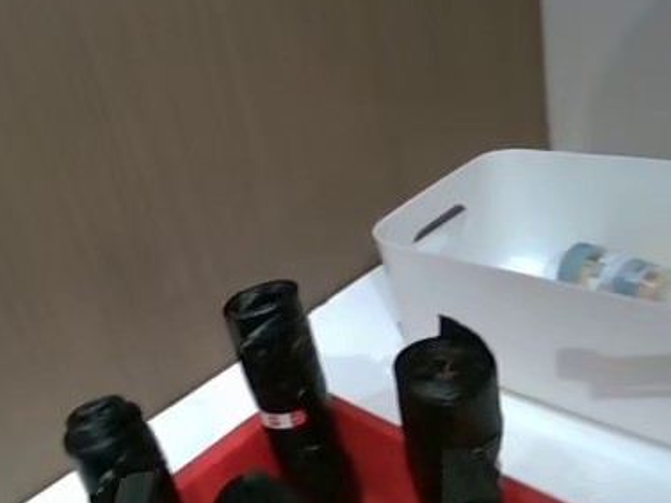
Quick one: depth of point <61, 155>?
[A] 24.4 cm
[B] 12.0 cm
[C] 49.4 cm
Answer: C
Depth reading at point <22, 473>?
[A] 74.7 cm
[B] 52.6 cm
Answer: B
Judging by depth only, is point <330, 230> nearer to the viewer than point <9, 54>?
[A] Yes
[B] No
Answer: B
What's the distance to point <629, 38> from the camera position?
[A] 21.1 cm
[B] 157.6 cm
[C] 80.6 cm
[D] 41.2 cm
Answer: C
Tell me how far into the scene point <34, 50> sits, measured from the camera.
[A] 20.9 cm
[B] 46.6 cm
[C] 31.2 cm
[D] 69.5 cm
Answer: B
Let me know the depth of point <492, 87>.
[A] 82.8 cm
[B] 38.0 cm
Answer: A
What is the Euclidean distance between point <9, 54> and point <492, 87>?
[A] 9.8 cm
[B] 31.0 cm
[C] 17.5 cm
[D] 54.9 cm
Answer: D
